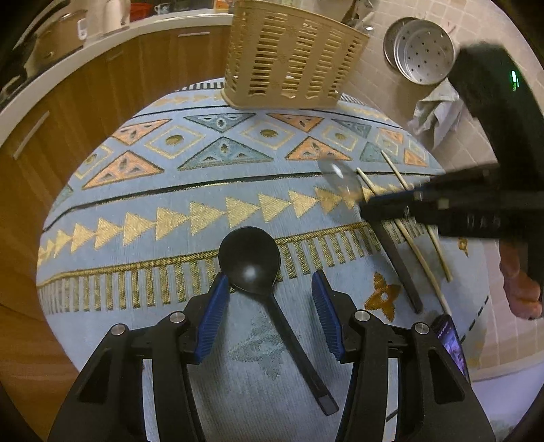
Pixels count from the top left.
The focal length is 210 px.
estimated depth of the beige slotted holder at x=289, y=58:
18.8 centimeters.
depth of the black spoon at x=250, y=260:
12.6 centimeters.
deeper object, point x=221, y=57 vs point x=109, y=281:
Point x=221, y=57.
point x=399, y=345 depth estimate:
6.2 centimeters.
